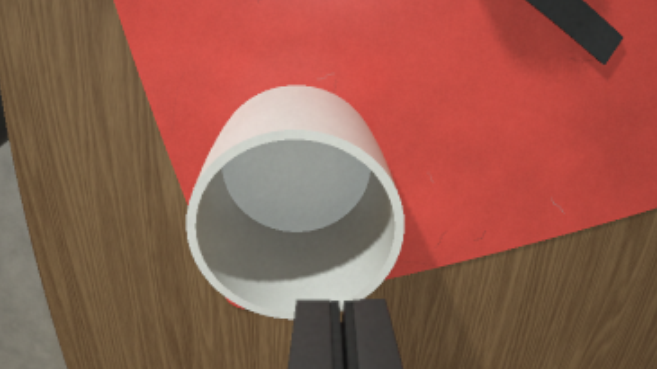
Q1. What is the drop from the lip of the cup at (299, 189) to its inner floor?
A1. Approx. 52 millimetres.

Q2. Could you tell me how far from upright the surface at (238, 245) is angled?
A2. Approx. 2 deg.

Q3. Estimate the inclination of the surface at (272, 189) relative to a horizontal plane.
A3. Approx. 0 deg.

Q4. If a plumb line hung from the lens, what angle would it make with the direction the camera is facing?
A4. Approx. 25 deg.

